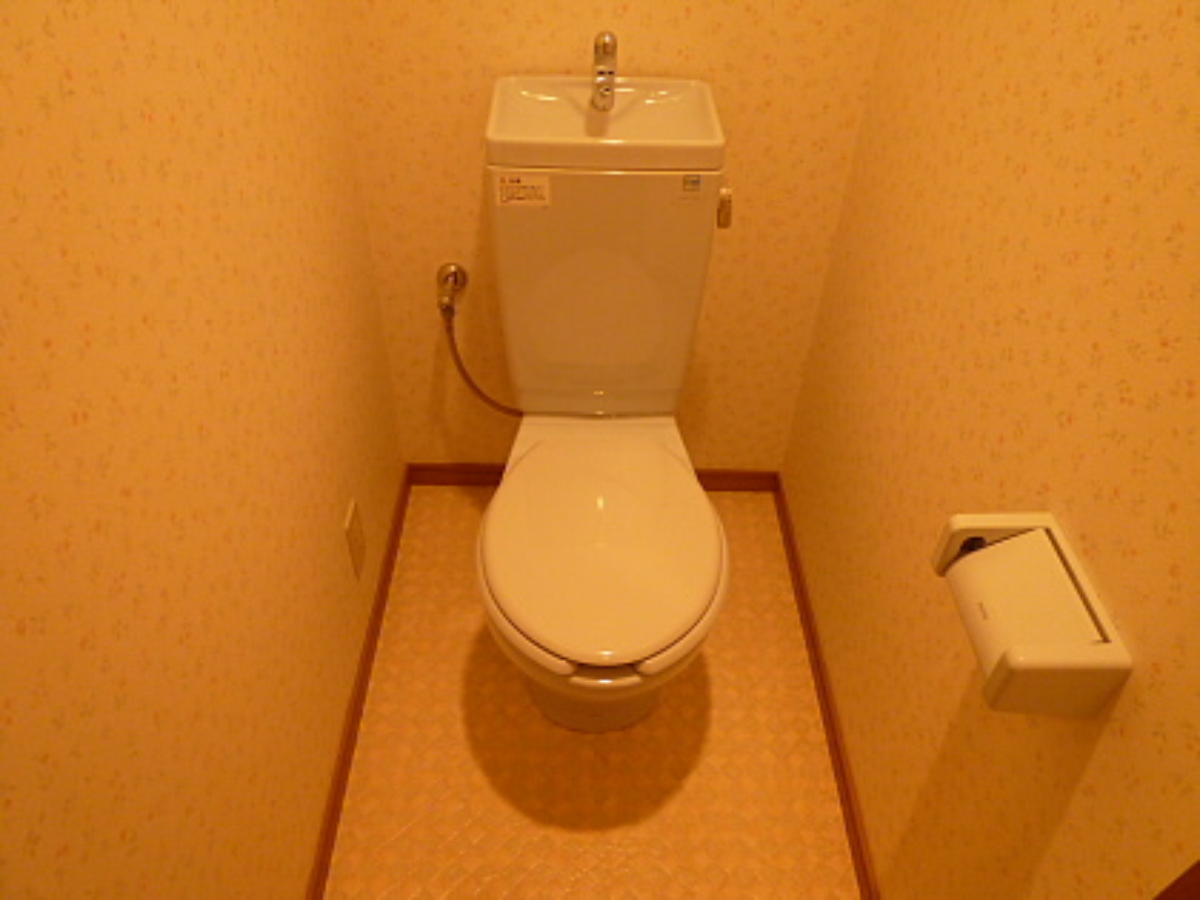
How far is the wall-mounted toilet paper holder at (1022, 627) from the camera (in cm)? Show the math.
Edges: (996, 514), (1073, 718)
True size ≈ 19.4 cm
Size in pixels = √((1073 - 996)² + (718 - 514)²) = 218 px
Focal length ≈ 830 px
Depth = focal length × true size / size in pixels = 830 × 19.4 / 218 = 73.9 cm
